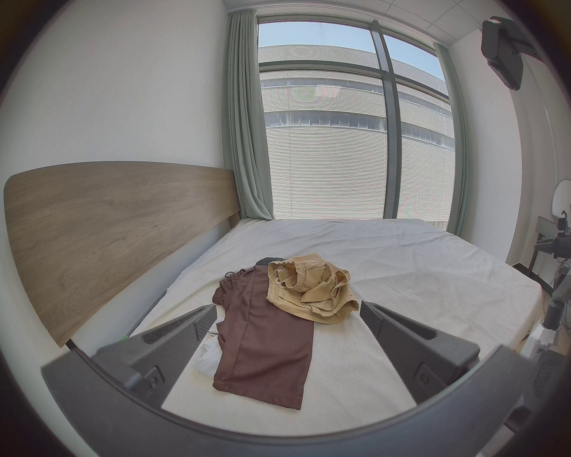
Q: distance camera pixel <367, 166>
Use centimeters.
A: 142.9 centimeters.
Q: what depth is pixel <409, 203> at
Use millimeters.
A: 1422 millimeters.
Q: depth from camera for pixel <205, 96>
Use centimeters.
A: 84.2 centimeters.
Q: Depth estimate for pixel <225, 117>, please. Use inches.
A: 46.0 inches.
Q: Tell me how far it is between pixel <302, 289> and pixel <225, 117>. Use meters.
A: 1.525 meters.
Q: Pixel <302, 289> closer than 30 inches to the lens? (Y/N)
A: Y.
